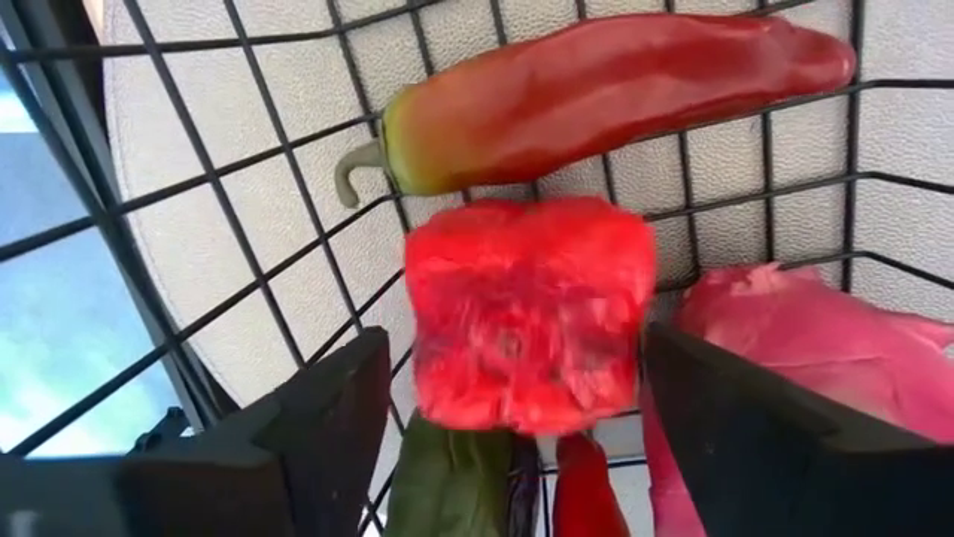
Q1. Suppose the picture is reflected across a vertical line. Would the blocky red pepper at column 531, row 312 then sit to the right or left of the pink dragon fruit at column 820, row 343?
[1] right
[2] left
A1. [1]

Q2. Is it untrue that the blocky red pepper at column 531, row 312 is not right of the pink dragon fruit at column 820, row 343?
[1] yes
[2] no
A2. [2]

